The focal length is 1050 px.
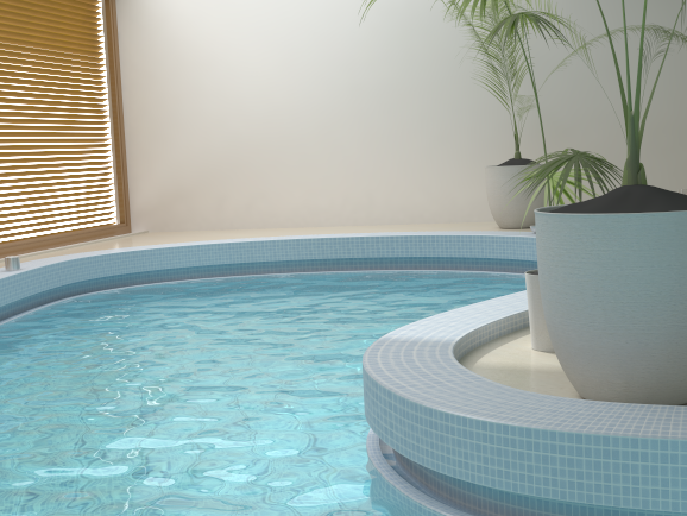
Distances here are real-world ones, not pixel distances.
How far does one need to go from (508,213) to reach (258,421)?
6.65 m

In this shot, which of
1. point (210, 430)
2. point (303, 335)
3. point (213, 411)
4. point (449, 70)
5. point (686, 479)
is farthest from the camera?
point (449, 70)

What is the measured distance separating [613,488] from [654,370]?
576 mm

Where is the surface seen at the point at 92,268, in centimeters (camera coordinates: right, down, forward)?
(-221, 9, 920)

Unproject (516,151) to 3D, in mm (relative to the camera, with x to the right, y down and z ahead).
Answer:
(1772, -1092, 10889)

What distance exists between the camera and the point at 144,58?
12.8 m

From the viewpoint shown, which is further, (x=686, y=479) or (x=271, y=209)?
(x=271, y=209)

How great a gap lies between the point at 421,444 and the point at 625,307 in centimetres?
77

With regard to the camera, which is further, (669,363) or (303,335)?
(303,335)

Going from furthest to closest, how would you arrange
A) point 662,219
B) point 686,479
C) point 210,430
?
point 210,430
point 662,219
point 686,479

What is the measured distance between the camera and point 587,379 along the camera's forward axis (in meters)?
3.48

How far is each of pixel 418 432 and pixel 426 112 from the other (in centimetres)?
897

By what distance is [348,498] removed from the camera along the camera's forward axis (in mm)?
3468

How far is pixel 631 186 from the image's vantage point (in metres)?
3.53

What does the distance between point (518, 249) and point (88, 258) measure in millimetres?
3737

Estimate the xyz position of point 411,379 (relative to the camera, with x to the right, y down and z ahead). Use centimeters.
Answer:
(24, 42, 366)

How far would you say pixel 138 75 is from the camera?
1283cm

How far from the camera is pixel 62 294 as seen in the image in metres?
8.99

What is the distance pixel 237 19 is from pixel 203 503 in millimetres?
9705

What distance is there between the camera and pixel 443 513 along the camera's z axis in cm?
328

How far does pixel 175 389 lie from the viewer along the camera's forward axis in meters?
5.22

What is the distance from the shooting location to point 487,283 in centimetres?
867

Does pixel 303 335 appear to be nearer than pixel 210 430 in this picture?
No
